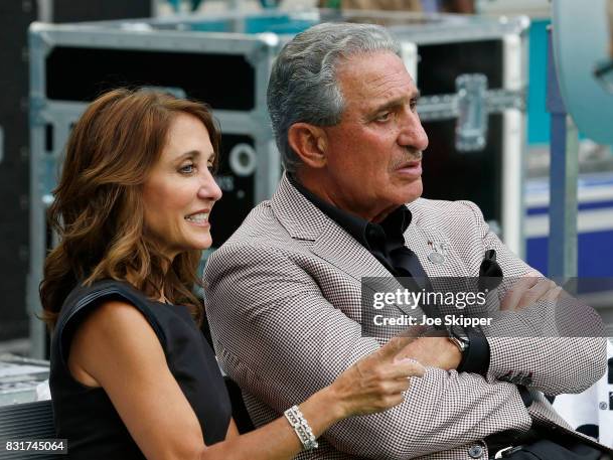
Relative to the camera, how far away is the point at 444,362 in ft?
19.2

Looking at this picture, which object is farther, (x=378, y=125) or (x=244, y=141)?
(x=244, y=141)

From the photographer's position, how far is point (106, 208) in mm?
5332

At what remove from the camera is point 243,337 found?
5887mm

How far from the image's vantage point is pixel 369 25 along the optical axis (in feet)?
20.7

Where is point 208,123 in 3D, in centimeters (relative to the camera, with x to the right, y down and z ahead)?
(-20, -21, 576)

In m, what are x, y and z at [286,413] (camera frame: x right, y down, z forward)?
(-0.04, 0.32, 5.03)

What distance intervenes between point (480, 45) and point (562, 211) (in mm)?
4370

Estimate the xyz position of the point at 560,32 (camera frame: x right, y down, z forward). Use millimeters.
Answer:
(578, -449, 6555)

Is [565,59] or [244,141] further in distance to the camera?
[244,141]

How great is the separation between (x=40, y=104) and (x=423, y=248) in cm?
574

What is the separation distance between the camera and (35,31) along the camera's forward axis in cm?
1187

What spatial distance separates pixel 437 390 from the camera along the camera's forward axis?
5.63 m

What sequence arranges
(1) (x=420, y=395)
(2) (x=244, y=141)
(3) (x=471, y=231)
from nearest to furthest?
(1) (x=420, y=395) < (3) (x=471, y=231) < (2) (x=244, y=141)

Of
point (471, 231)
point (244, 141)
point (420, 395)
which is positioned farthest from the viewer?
point (244, 141)

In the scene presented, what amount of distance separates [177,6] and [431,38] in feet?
22.1

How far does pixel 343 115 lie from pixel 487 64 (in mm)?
6072

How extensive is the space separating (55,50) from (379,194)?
5.70 m

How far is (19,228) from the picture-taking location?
47.2 ft

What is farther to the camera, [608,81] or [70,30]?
[70,30]

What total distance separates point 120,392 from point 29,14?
30.9 ft

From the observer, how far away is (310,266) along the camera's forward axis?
596 cm

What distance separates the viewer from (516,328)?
20.1 feet
